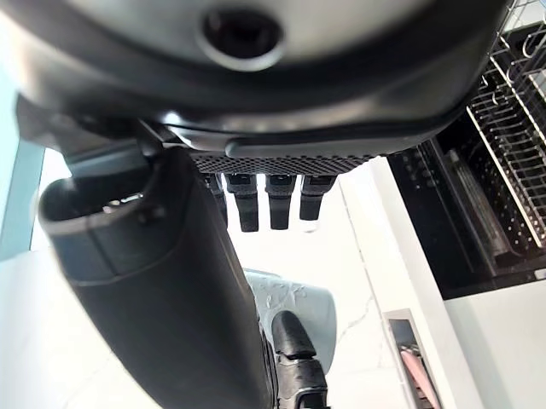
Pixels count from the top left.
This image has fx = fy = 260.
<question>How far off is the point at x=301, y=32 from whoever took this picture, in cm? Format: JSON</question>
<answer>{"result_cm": 4.5}</answer>
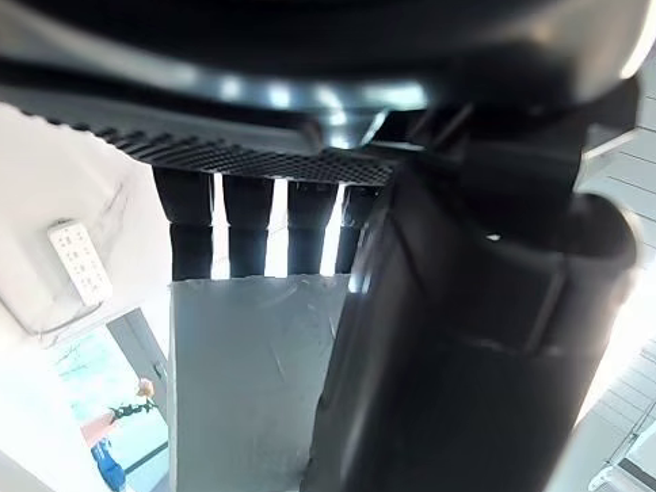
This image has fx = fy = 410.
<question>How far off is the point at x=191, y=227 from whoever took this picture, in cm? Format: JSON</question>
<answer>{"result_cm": 12.6}</answer>
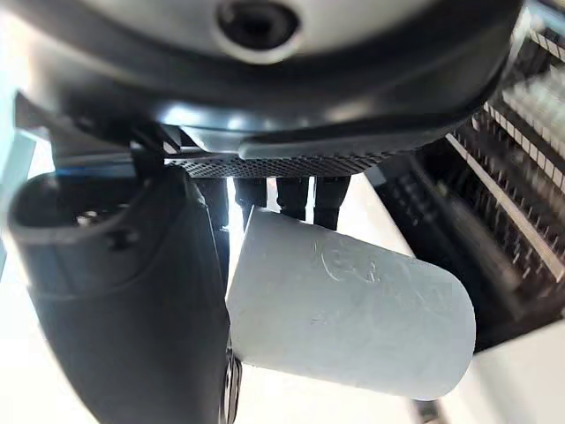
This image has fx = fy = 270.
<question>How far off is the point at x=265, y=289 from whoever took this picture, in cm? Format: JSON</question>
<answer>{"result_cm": 10.4}</answer>
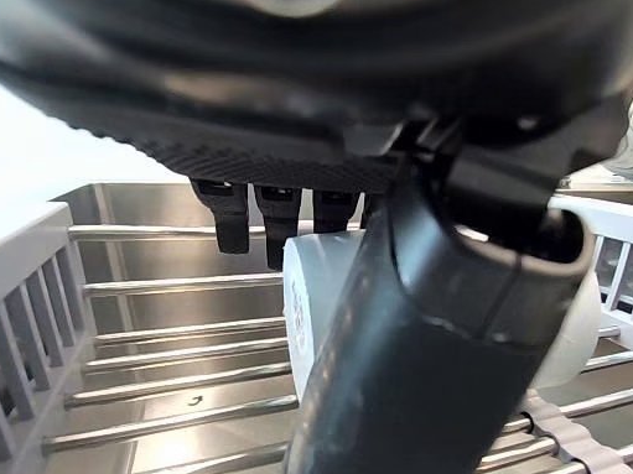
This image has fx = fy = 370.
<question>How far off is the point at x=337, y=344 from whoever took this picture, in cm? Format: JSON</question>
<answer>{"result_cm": 6.0}</answer>
